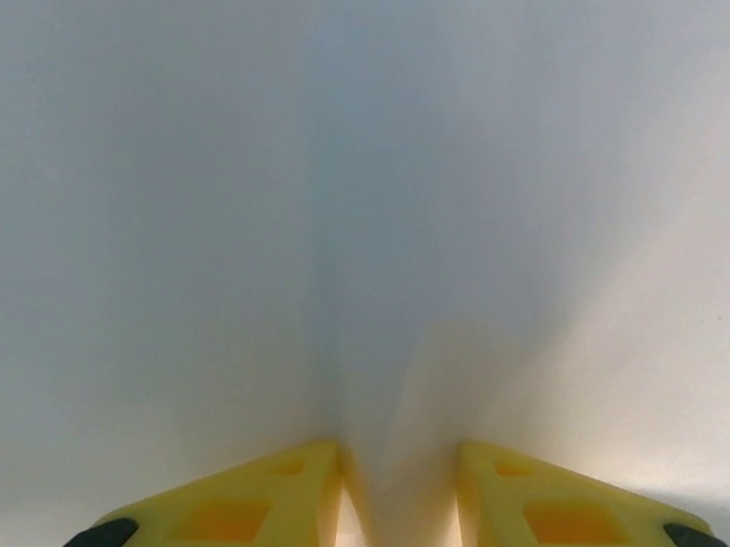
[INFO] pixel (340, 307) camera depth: 8.4 centimetres
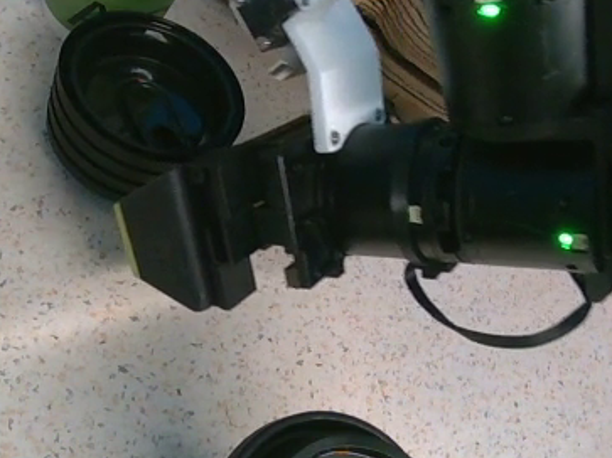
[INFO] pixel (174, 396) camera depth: 31.2 centimetres
